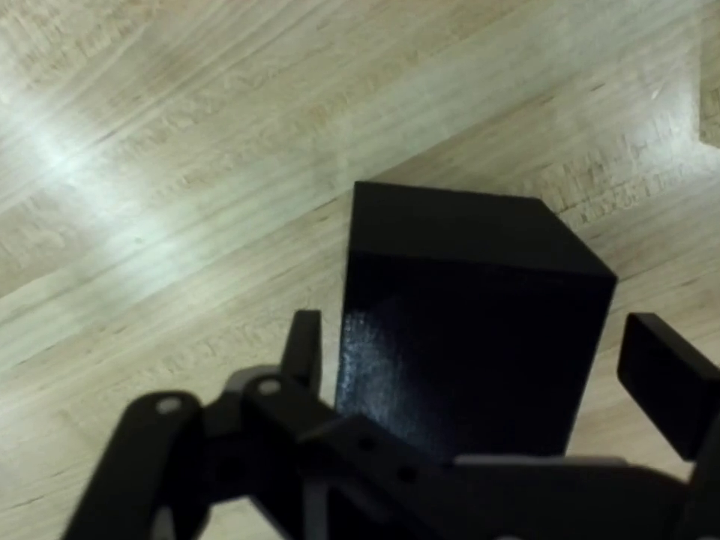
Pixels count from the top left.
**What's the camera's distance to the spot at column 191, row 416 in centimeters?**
About 10.2 cm

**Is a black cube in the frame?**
Yep

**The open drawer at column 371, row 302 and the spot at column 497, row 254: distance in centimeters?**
Open drawer not visible

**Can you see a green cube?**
Nope

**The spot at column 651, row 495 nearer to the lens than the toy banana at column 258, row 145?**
Not found

